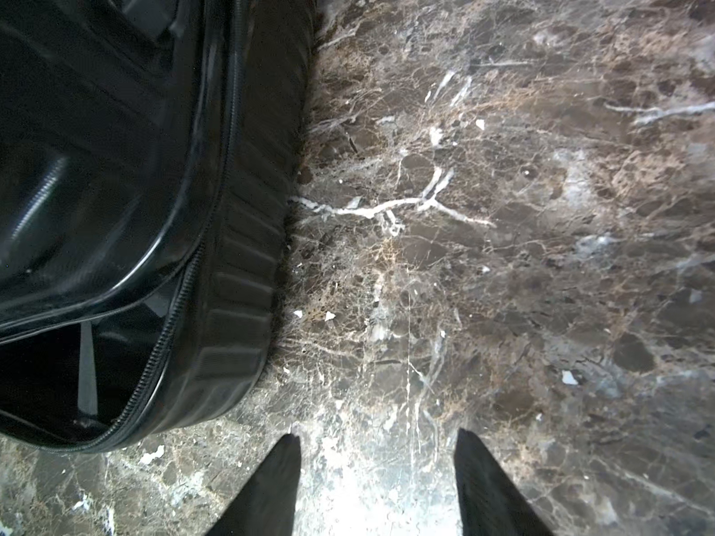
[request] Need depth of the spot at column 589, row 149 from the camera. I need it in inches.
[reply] 6.7
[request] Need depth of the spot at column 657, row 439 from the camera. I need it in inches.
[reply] 5.0
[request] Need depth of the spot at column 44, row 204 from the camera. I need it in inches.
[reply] 4.2
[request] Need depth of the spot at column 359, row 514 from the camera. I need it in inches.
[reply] 7.0
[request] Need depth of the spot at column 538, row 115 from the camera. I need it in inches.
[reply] 7.5
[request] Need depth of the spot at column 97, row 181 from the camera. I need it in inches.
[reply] 4.6
